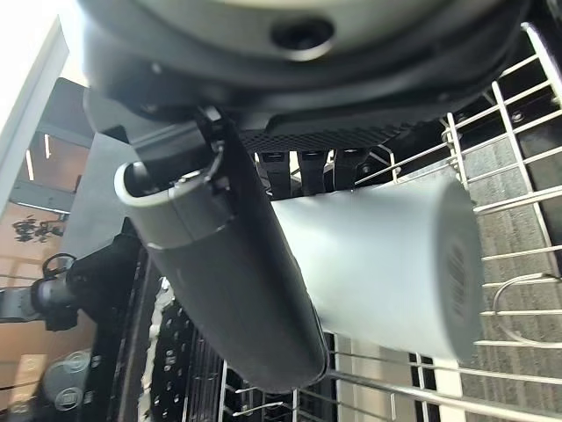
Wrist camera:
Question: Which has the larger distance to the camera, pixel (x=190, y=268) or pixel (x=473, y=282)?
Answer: Pixel (x=473, y=282)

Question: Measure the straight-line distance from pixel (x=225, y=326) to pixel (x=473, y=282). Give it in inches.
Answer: 4.0 inches

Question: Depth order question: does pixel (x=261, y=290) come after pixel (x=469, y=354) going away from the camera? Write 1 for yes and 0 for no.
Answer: 0

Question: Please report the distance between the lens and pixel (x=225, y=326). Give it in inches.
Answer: 3.0 inches

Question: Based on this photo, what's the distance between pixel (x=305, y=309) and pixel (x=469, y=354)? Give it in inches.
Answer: 2.9 inches

